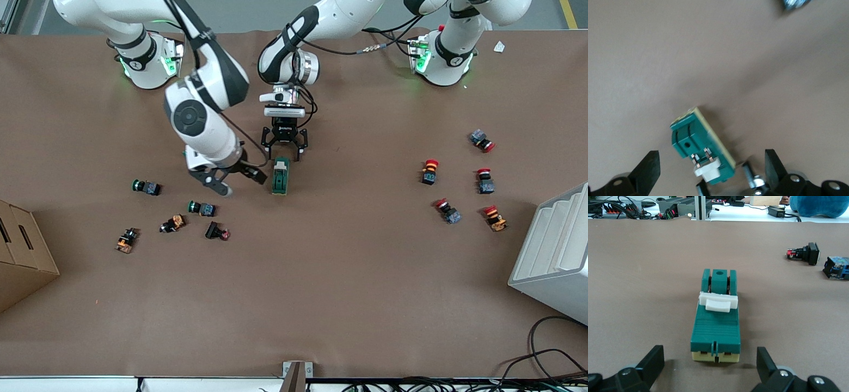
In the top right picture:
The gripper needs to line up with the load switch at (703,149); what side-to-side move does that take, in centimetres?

1.8 centimetres left

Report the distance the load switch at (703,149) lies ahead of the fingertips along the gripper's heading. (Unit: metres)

0.085 metres

